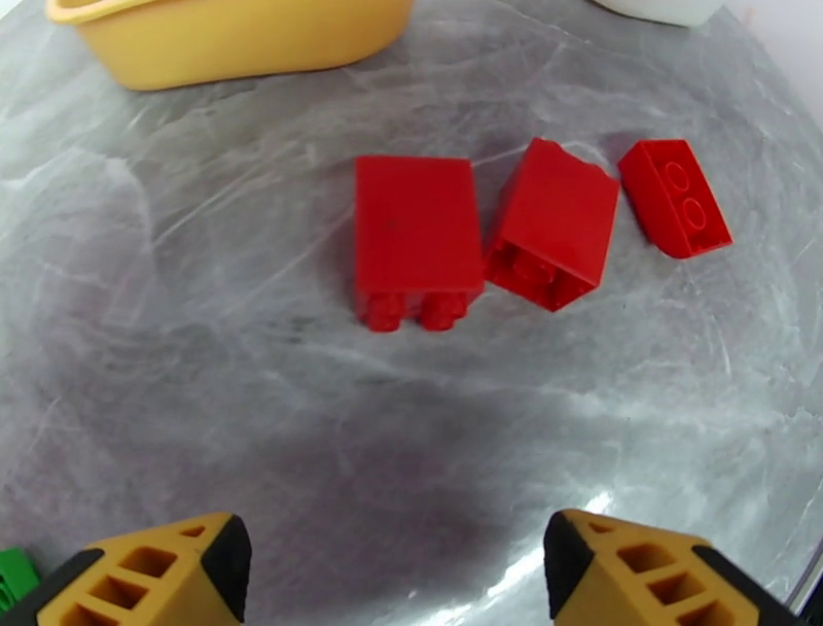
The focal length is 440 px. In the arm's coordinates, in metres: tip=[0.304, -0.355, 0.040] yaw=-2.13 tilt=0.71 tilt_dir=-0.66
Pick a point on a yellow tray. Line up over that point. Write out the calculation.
Yellow tray: pixel (155, 44)
Where the gripper would land: (396, 508)
Error right in the picture ≈ -0.089 m
Error up in the picture ≈ 0.146 m
Picture right, in the arm's axes = (cos(yaw), sin(yaw)) = (cos(-2.13), sin(-2.13)) = (-0.531, -0.848)
Picture up, in the arm's axes = (-sin(yaw), cos(yaw)) = (0.848, -0.531)
Move = error right × picture right + error up × picture up = -0.089 × (-0.531, -0.848) + 0.146 × (0.848, -0.531) = (0.171, -0.002) m
Target = tip + move = (0.304, -0.355) + (0.171, -0.002) = (0.475, -0.357) m
Length of the move = √(0.171² + (-0.002)²) = 0.171 m
Lined up to begin with (within 0.02 m)? 0.171 ≥ 0.02, so no
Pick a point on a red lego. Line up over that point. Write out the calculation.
Red lego: pixel (678, 213)
Where the gripper would land: (396, 508)
Error right in the picture ≈ 0.105 m
Error up in the picture ≈ 0.098 m
Picture right, in the arm's axes = (cos(yaw), sin(yaw)) = (cos(-2.13), sin(-2.13)) = (-0.531, -0.848)
Picture up, in the arm's axes = (-sin(yaw), cos(yaw)) = (0.848, -0.531)
Move = error right × picture right + error up × picture up = 0.105 × (-0.531, -0.848) + 0.098 × (0.848, -0.531) = (0.027, -0.141) m
Target = tip + move = (0.304, -0.355) + (0.027, -0.141) = (0.331, -0.496) m
Length of the move = √(0.027² + (-0.141)²) = 0.144 m
Lined up to begin with (within 0.02 m)? 0.144 ≥ 0.02, so no
